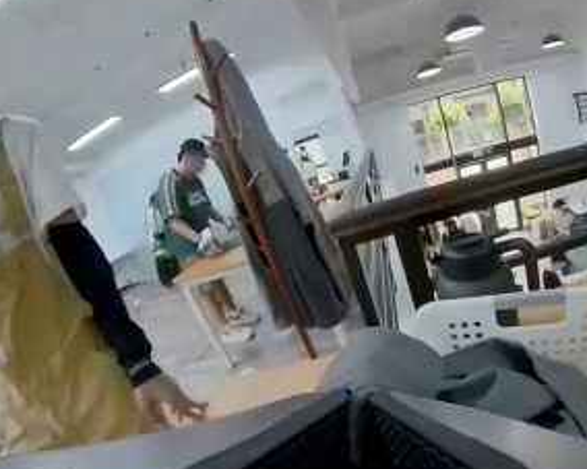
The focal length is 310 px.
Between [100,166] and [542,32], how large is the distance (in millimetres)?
8638

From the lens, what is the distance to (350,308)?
3.860 ft

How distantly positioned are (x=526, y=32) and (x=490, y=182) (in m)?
6.26

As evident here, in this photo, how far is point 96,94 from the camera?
15.371 ft

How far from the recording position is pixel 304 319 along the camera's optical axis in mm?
1121

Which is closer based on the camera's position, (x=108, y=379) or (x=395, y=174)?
(x=108, y=379)

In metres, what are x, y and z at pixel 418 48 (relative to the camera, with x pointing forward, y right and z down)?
(4.924, 2.165, -3.463)

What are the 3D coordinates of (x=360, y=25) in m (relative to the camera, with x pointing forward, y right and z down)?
(4.275, 0.927, -3.274)

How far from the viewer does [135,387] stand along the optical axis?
1.885 feet

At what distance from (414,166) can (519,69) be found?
3019 mm

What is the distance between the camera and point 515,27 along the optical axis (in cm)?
409.7

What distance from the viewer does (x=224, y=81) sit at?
964 mm

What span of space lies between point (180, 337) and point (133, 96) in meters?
3.84

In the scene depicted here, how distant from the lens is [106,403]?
554 mm

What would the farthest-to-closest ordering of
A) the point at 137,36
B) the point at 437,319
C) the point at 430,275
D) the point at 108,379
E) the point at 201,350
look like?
the point at 137,36 > the point at 201,350 > the point at 430,275 > the point at 108,379 > the point at 437,319

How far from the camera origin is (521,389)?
19.6 centimetres

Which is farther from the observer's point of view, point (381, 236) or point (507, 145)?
point (507, 145)
